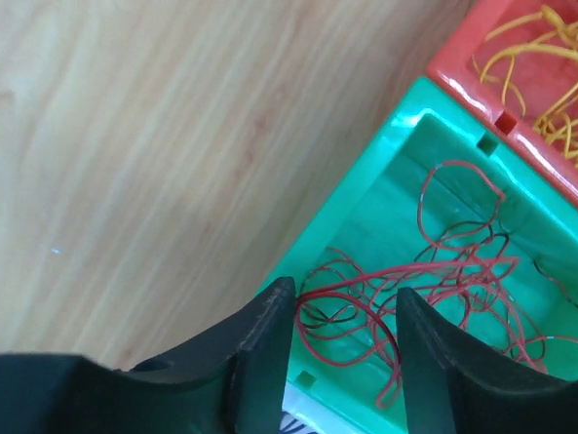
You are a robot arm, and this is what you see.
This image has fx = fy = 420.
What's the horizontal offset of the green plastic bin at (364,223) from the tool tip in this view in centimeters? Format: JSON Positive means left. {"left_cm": -0.9}
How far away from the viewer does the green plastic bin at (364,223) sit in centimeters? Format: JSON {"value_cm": 23.0}
